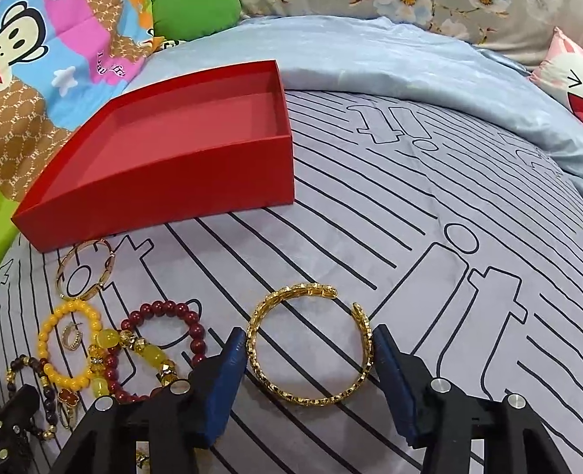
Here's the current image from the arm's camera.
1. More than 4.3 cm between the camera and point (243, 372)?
Yep.
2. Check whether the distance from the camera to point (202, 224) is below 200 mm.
Yep.
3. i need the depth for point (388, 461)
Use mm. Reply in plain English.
The z-distance from the camera to point (388, 461) is 79 mm.
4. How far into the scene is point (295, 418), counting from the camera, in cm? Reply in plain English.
The camera sees point (295, 418) at a depth of 9.7 cm.
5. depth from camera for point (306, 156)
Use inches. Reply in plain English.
Looking through the camera, point (306, 156) is about 8.6 in away.
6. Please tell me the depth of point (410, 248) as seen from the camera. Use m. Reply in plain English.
The depth of point (410, 248) is 0.151 m.
